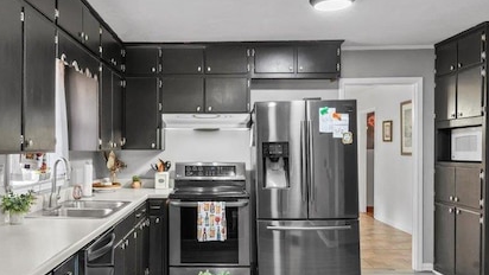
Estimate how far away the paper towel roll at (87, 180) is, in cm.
364.8
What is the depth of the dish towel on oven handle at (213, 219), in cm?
364.5
